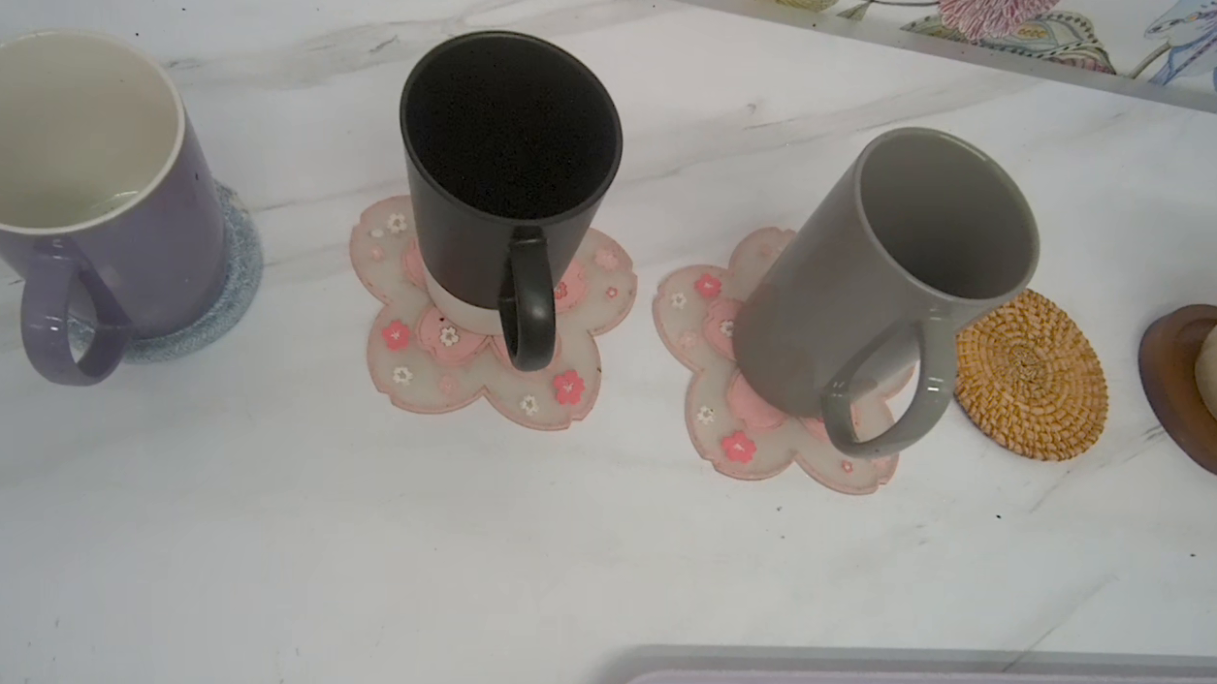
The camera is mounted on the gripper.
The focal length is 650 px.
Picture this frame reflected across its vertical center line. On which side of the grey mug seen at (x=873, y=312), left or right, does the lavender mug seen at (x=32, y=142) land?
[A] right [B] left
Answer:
[A] right
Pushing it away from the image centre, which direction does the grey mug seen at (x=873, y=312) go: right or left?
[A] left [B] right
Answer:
[B] right
